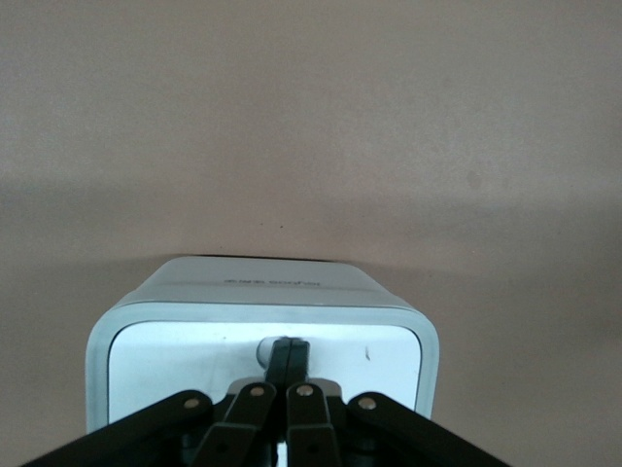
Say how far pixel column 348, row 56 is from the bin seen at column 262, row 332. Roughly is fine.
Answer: 191 mm
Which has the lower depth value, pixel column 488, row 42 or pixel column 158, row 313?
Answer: pixel column 158, row 313
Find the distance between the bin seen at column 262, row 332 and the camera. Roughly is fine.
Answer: 152 mm
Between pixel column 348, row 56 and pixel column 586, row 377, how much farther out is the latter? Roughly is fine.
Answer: 74 mm
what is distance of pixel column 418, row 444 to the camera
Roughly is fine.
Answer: 93 mm
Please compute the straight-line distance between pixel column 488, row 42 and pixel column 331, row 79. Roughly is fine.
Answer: 115 mm
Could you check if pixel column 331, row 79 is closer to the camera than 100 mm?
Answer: nope
